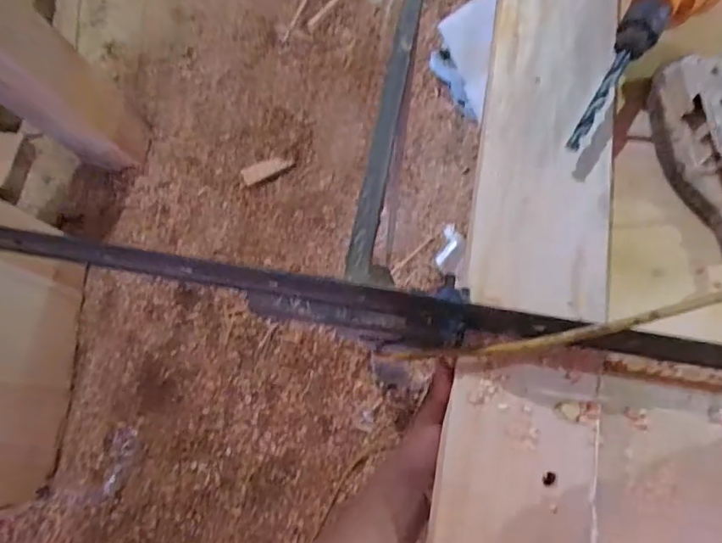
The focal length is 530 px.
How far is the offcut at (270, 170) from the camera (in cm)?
144.7
